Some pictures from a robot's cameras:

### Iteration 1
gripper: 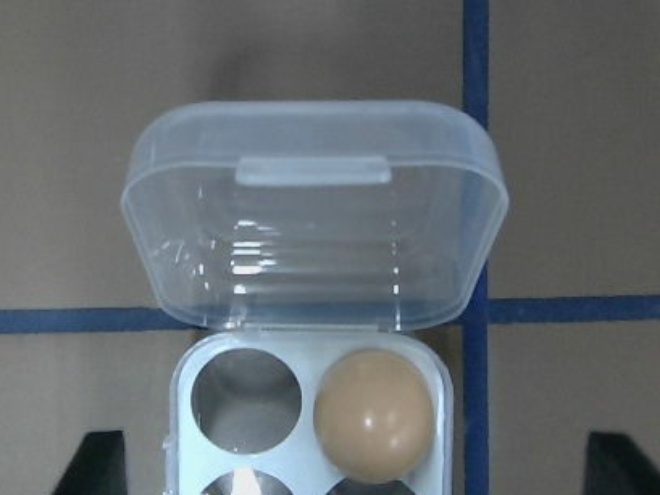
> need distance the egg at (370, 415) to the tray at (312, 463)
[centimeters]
4.3 cm
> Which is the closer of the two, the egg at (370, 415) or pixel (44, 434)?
The egg at (370, 415)
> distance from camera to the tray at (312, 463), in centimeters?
27.9 cm

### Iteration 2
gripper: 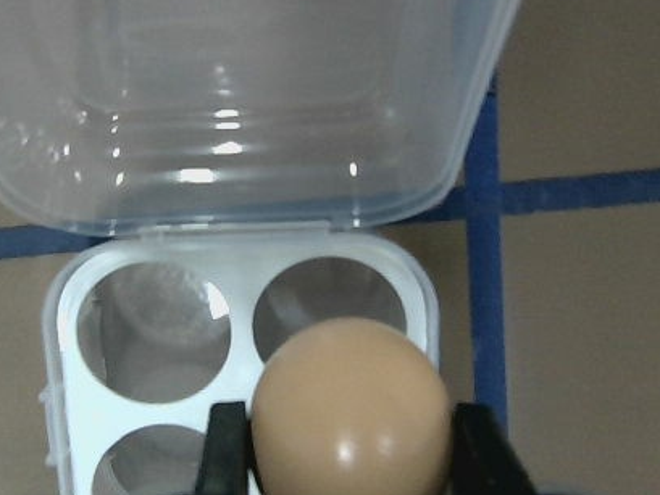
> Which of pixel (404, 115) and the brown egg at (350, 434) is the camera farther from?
Pixel (404, 115)

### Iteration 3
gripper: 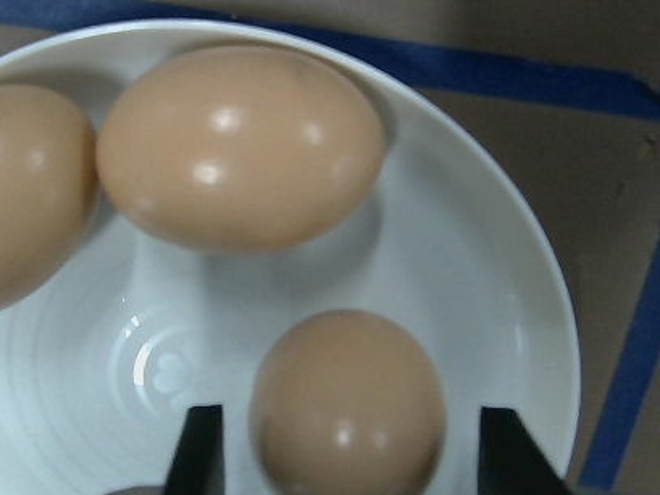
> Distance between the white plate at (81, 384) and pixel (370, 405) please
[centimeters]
8.5 cm
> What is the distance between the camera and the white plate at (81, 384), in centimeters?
20.3 cm
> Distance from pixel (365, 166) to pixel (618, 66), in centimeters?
7.1 cm
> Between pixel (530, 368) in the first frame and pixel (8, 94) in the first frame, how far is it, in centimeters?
23.6 cm
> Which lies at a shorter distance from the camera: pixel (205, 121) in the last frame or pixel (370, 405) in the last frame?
Pixel (205, 121) in the last frame
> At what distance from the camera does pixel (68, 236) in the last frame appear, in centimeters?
16.1 cm
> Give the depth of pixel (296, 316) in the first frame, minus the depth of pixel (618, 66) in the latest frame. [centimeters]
10.3 cm
